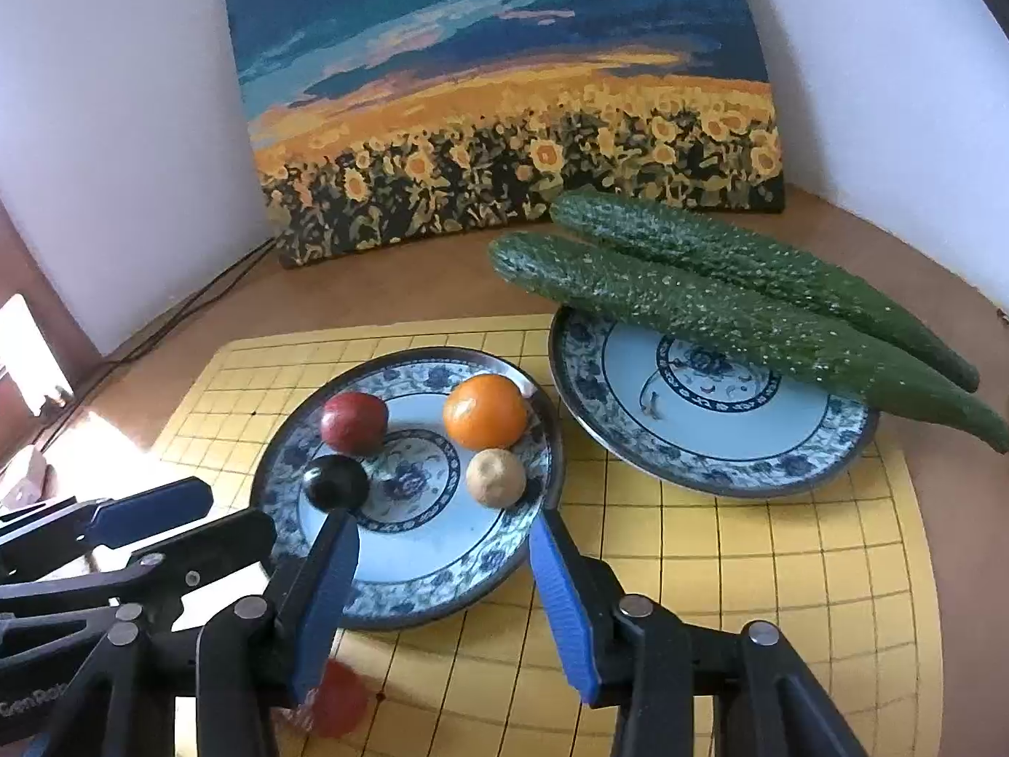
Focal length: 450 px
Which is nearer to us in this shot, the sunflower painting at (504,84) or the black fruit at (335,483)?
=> black fruit
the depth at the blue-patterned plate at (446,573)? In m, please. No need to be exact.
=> 0.16
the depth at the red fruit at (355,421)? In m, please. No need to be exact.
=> 0.20
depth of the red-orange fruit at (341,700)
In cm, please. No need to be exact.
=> 12
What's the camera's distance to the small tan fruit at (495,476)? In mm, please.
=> 166
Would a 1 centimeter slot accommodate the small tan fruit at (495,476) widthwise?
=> No
